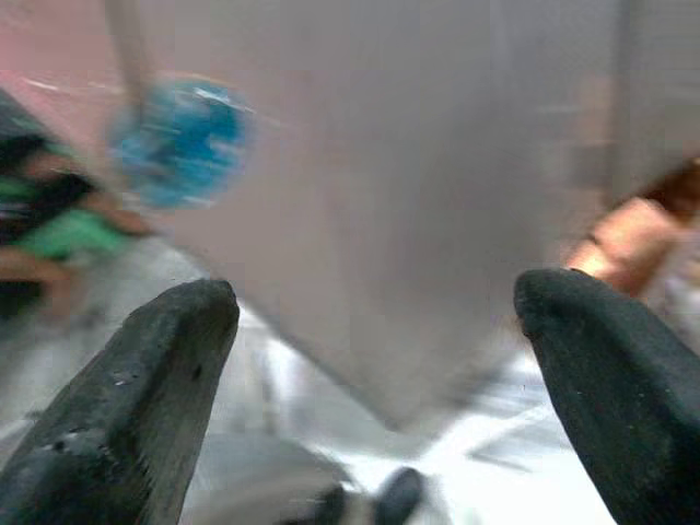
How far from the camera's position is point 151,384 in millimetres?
62

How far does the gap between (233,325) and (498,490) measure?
2.375 feet

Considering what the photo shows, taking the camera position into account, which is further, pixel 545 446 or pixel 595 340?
pixel 545 446

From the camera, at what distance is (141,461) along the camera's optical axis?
0.061 m

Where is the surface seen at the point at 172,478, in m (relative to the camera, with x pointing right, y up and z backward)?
(-0.029, -0.036, -0.071)

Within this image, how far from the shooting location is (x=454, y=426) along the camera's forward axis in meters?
0.764

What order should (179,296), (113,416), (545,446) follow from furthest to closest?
(545,446)
(179,296)
(113,416)

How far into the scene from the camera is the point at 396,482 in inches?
29.22

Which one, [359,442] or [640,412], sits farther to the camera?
[359,442]

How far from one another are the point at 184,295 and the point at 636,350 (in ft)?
0.248

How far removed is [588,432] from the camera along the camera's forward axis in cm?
7.6

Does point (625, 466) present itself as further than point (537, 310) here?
No

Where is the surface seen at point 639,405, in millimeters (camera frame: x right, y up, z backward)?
(42, -21, -62)

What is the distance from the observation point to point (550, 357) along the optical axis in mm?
87

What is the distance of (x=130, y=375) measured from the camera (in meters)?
0.061

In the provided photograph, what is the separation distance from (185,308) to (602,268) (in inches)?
27.16

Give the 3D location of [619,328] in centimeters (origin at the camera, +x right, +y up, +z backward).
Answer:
(4.2, -1.1, -6.7)

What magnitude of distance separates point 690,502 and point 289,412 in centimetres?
91.6

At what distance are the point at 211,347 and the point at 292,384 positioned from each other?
2.956 feet

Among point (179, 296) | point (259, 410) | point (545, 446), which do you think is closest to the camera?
point (179, 296)

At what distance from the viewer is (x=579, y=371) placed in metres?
0.078

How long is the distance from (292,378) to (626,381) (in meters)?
0.937

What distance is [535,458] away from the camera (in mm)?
683
